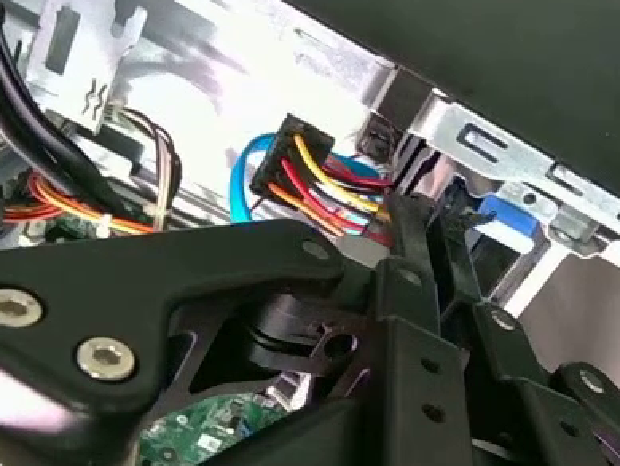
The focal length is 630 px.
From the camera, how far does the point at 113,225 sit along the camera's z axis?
0.246 m

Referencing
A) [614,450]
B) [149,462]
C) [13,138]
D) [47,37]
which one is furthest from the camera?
[149,462]

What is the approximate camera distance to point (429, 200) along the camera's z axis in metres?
0.166

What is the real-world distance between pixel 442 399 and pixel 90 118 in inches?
9.16

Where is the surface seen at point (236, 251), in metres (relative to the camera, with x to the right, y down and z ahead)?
(-0.012, 0.003, 0.103)

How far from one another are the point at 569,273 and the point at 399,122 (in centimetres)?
17.2

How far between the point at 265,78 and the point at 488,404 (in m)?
0.244

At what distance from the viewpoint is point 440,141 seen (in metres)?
0.150

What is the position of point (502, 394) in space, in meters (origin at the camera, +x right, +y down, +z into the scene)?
(0.032, 0.027, 0.101)

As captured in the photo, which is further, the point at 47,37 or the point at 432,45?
the point at 47,37

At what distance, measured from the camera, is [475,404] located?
11.0 cm

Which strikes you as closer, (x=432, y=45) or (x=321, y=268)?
(x=321, y=268)

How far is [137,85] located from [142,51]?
1.7cm

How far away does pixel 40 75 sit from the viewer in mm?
270

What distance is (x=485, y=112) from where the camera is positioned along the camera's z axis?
142mm

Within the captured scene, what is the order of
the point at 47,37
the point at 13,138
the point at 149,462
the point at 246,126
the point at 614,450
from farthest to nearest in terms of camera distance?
the point at 149,462 → the point at 246,126 → the point at 47,37 → the point at 13,138 → the point at 614,450

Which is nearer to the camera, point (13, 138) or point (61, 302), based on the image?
point (61, 302)

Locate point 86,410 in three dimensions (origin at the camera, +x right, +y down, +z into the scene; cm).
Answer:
(-2.3, 1.8, 6.6)

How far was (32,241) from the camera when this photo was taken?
33.3cm

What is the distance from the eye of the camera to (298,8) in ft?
0.454

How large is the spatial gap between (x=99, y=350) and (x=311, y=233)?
0.054 metres

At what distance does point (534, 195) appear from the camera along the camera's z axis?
6.42 inches

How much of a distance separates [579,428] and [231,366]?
0.057 m
